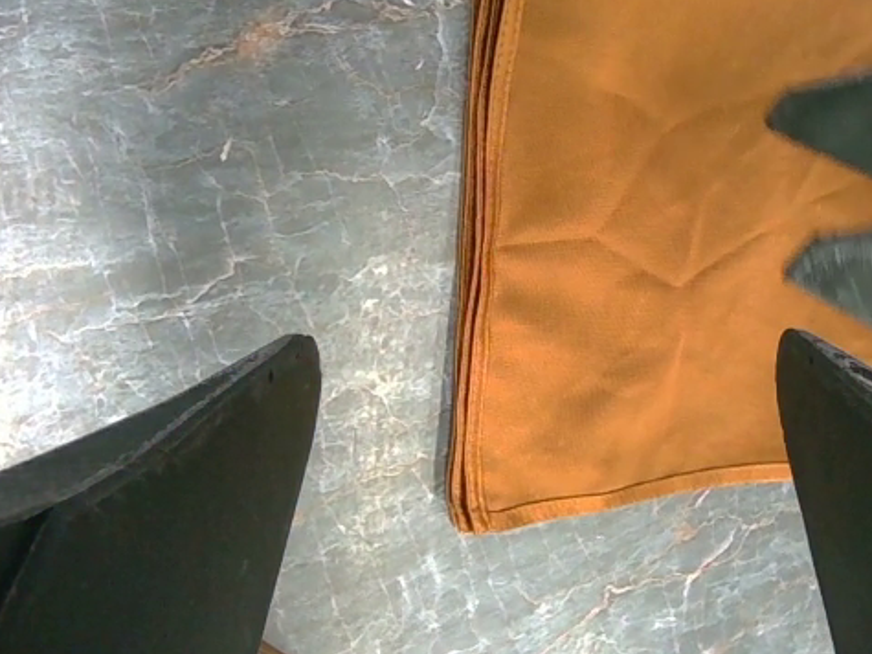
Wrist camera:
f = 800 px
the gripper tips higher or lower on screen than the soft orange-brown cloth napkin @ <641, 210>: Lower.
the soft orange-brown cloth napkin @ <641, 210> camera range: 0.333 m.
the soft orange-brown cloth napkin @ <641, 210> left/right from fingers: 0.039 m to the right.
